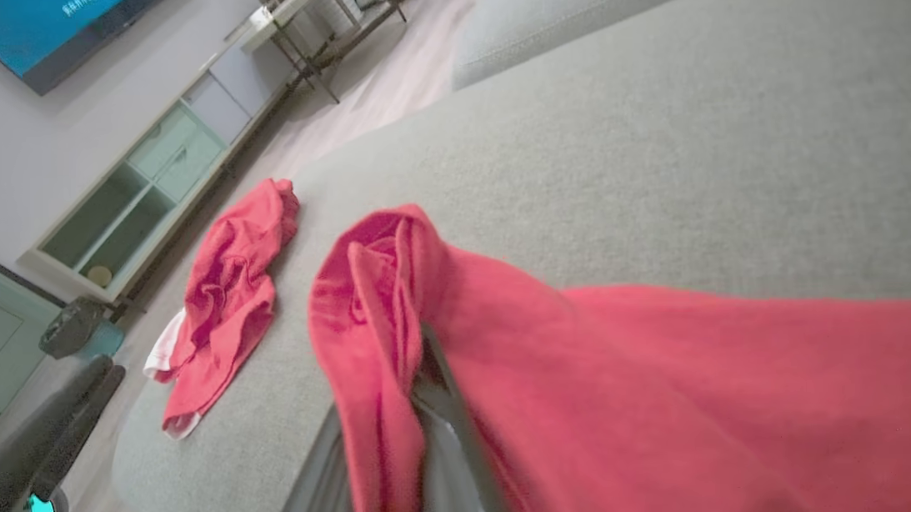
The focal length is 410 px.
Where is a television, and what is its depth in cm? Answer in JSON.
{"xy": [42, 12], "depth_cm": 177.8}
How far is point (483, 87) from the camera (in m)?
0.39
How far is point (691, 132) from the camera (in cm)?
20.1
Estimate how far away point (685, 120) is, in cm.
20.7
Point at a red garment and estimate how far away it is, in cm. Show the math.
Location: (231, 287)
Opposite edges: (184, 435), (270, 179)
Apparent size = sqrt((270 - 184)**2 + (435 - 179)**2) = 270 px
True size ~ 26.6 cm
Depth = focal length * true size / apparent size = 410 * 26.6 / 270 = 40.4 cm
